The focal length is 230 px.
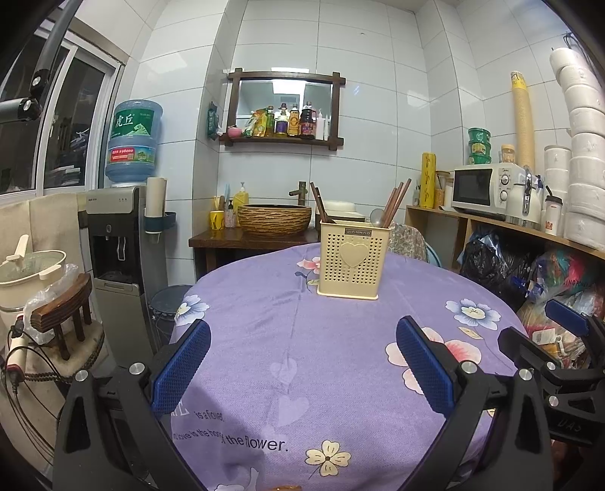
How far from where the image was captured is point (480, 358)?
0.254 m

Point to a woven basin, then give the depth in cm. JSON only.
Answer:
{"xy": [274, 219], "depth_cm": 103.0}

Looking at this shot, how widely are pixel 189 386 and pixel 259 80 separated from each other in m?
1.653

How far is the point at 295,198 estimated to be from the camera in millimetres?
1431

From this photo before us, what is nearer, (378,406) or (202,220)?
(378,406)

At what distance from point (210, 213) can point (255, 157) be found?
1.492 ft

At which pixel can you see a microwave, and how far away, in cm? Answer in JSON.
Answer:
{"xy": [483, 189], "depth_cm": 84.4}

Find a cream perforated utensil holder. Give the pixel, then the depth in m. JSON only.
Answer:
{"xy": [352, 260], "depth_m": 0.455}

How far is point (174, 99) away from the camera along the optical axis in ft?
2.801

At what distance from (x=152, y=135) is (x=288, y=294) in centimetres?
94.7

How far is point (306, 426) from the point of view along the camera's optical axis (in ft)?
0.585

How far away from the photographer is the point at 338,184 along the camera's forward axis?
1433mm

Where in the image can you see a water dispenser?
(121,242)

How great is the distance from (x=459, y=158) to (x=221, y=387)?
1.564 meters

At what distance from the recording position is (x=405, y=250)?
1062mm

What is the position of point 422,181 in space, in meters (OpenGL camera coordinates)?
(0.762, 0.458, -1.293)

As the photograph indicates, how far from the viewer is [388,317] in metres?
0.398

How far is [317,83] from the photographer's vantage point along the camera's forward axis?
4.088 ft

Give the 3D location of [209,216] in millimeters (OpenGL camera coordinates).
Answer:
(-544, 213, -1267)

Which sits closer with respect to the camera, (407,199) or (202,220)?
(202,220)

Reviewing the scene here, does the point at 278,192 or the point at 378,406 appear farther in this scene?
the point at 278,192
